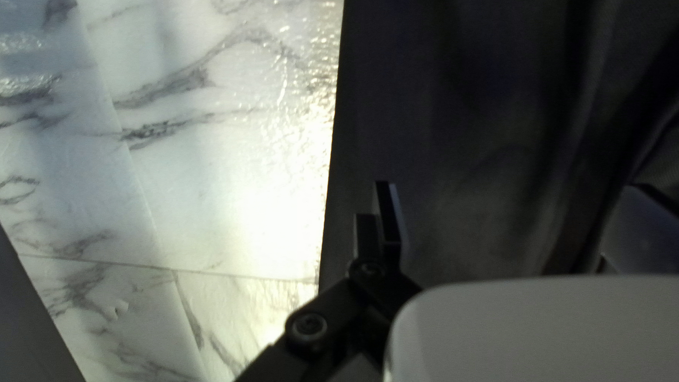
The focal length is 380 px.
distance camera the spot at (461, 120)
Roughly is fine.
That's 17 cm.
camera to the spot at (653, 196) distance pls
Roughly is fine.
About 13 cm.
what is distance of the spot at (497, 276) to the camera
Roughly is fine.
20 cm or so.
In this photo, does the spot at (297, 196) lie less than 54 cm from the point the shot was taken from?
Yes
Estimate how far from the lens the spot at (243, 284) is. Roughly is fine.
Depth: 26 cm.
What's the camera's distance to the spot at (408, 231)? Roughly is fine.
Its depth is about 21 cm.
